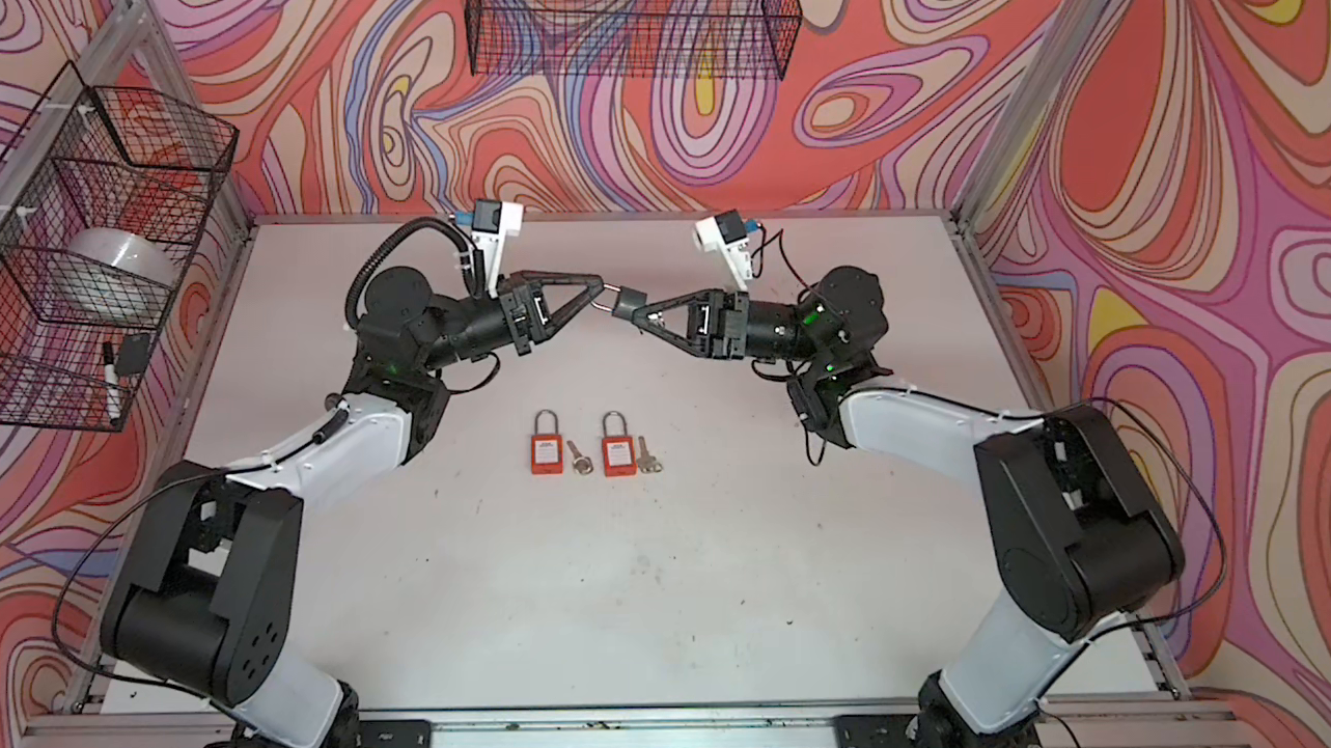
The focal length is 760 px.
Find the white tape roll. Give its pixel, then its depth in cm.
(111, 252), 75.3 cm
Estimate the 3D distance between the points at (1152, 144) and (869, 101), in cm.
35.9
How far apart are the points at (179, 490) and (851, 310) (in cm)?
54.0
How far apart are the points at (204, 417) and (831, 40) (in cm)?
99.6
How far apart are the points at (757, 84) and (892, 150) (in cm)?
26.5
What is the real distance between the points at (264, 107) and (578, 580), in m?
0.793
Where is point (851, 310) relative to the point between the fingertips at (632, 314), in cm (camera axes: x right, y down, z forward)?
18.7, -0.6, -8.3
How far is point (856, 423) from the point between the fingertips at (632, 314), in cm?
22.9
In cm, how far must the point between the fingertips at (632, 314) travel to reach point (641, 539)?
31.0
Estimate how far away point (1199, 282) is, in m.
0.814
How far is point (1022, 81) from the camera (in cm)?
109.5
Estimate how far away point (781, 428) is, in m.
0.998
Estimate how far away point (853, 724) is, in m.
0.764
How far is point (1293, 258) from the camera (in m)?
0.710
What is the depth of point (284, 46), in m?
1.046
